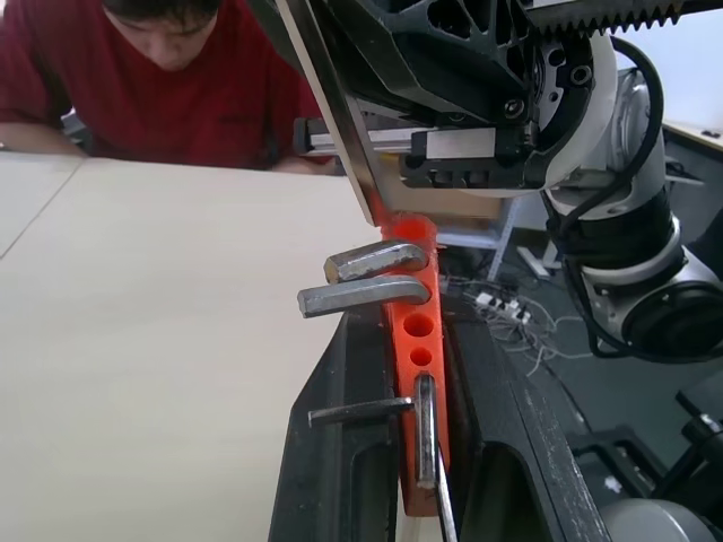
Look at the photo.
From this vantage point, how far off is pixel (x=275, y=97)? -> Its depth is about 81.2 centimetres.
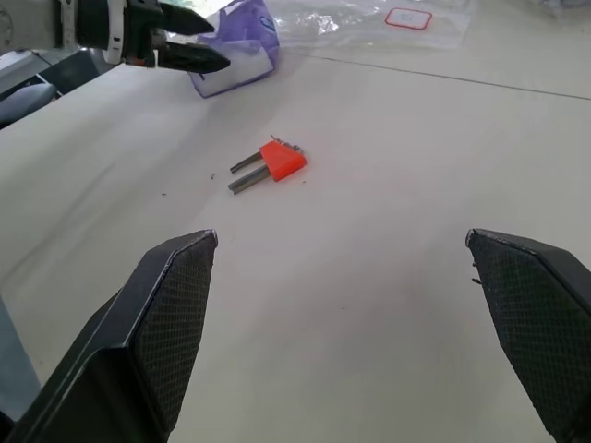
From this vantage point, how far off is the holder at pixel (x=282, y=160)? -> Its depth is about 29.0 centimetres.
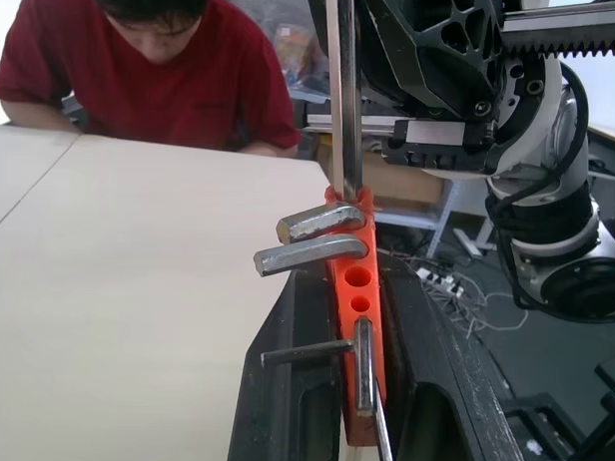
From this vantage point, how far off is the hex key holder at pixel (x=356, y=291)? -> Its depth is about 6.9 centimetres.
